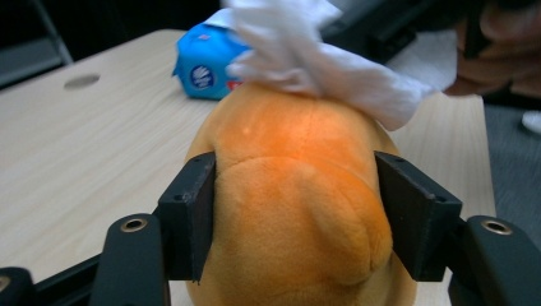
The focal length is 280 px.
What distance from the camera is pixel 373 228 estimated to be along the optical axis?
71mm

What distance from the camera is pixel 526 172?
105.2 centimetres

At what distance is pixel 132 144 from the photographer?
281mm

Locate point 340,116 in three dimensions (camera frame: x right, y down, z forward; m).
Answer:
(0.021, -0.011, 0.084)

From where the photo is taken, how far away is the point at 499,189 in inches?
39.36

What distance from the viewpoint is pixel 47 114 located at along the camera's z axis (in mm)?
343

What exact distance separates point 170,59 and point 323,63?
1.440 feet

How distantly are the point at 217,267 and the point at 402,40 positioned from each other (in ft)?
0.291

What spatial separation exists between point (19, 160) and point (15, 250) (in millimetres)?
124

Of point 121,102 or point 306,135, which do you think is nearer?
point 306,135

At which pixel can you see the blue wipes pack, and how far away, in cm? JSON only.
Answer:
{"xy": [206, 68], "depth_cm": 31.1}

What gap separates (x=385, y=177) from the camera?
84 mm

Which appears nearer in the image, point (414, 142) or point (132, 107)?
point (414, 142)

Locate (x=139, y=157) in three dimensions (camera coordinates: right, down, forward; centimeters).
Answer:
(-12.5, 0.4, 26.5)

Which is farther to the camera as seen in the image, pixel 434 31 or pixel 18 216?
pixel 18 216

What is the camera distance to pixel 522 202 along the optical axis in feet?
3.128

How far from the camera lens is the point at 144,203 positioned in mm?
219

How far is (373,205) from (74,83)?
48.1 cm
